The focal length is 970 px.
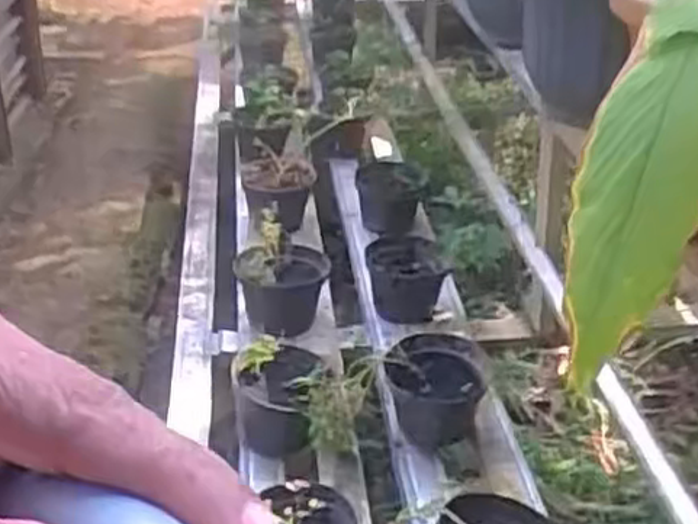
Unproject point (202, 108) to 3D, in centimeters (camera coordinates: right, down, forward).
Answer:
(-43.7, -45.8, 287.5)

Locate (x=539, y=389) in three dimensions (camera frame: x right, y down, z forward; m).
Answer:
(0.413, 0.278, 2.145)

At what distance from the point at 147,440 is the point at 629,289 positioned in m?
0.580

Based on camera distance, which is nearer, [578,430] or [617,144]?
[617,144]

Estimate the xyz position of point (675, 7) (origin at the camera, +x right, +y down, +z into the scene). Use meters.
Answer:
(0.253, -0.197, 0.771)

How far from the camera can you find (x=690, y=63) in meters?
0.707

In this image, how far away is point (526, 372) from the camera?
214.1cm

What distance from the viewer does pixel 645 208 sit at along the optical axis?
70.1cm

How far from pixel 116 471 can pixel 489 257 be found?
2149mm

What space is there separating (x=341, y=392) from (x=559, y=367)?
0.832 meters

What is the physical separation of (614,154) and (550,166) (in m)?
0.860

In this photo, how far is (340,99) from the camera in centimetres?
244.5

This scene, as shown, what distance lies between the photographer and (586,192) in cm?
73.5

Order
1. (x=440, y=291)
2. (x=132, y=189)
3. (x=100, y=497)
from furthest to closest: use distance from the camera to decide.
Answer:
(x=132, y=189) → (x=440, y=291) → (x=100, y=497)

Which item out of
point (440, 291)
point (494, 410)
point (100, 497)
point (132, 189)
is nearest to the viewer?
point (100, 497)

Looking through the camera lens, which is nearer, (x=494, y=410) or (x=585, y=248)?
(x=585, y=248)

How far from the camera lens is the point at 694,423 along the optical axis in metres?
2.095

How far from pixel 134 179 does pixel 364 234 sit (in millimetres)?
981

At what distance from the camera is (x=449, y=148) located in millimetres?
2901

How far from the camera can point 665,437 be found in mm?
2058

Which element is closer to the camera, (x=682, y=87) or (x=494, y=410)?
(x=682, y=87)

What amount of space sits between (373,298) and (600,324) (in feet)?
4.047

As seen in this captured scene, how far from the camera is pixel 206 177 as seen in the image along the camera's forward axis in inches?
93.07
